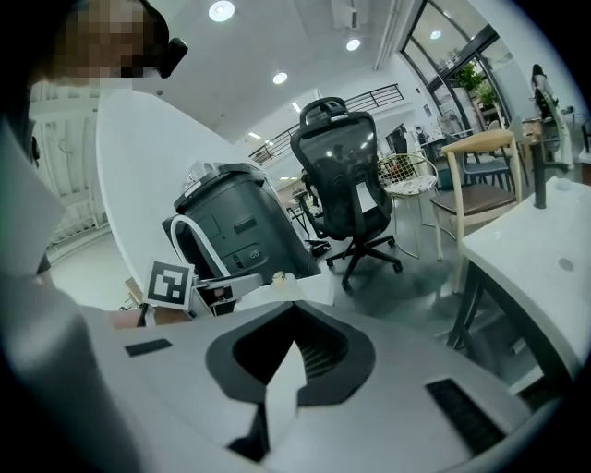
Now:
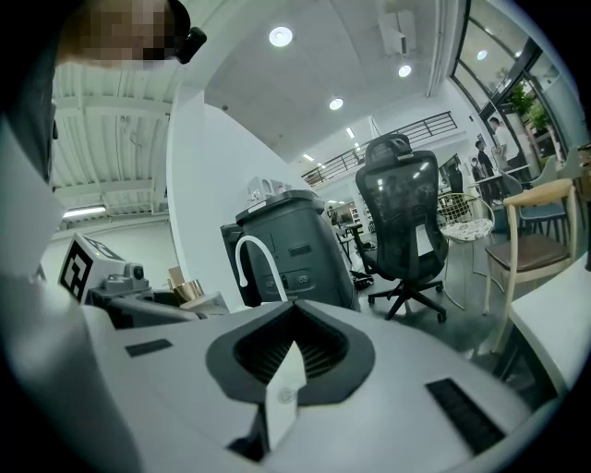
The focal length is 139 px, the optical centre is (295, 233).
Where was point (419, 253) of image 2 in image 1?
[363, 210]
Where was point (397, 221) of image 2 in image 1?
[338, 182]
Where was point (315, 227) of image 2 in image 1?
[257, 200]
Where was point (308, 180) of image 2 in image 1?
[257, 159]
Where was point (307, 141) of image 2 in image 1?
[251, 119]
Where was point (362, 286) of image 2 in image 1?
[320, 253]
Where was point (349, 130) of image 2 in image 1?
[295, 104]
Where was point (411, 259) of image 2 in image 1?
[356, 216]
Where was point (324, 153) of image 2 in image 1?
[271, 130]
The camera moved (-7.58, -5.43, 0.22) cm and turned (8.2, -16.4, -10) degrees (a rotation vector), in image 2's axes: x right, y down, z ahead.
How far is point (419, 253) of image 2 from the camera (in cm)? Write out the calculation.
Same point in image 1: (363, 210)
Lens distortion: too large to triangulate
Depth by eye ≈ 58.2 cm
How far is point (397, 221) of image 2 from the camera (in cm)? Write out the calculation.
Same point in image 1: (338, 182)
Lens distortion: too large to triangulate
Depth by eye ≈ 64.2 cm
